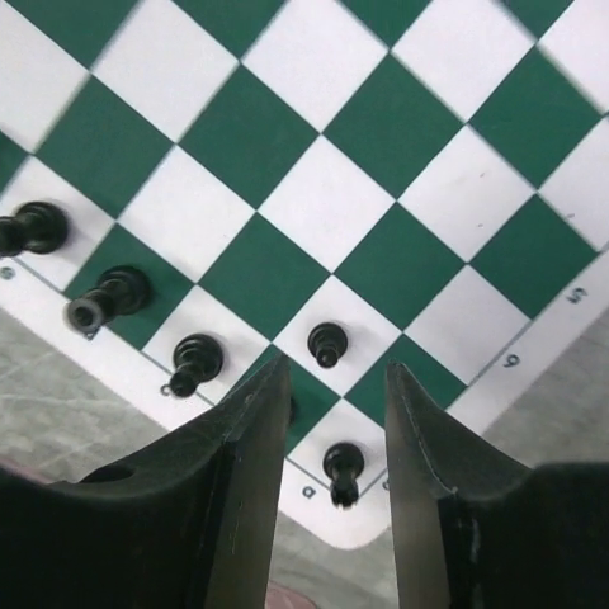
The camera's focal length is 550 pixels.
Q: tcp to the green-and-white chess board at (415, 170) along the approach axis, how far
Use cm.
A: About 8.7 centimeters along the axis.
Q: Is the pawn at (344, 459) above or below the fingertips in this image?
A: In the image, the pawn at (344, 459) is below the fingertips.
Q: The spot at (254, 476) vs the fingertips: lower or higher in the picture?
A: In the picture, the spot at (254, 476) appears lower than the fingertips.
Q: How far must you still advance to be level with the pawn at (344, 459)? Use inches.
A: Roughly 0.6 inches.
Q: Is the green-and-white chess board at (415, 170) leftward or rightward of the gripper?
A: Looks like right.
